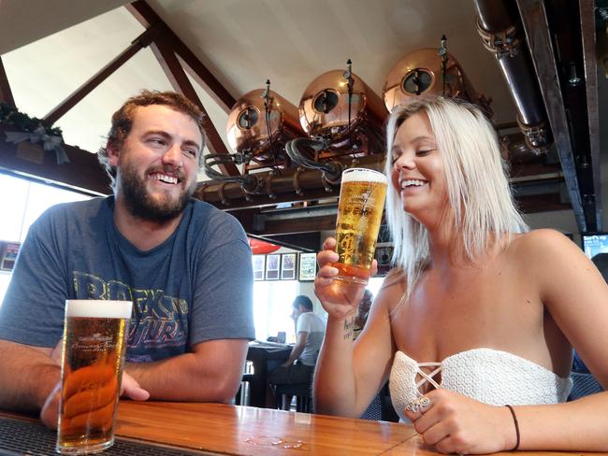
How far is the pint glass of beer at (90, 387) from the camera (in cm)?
69.1
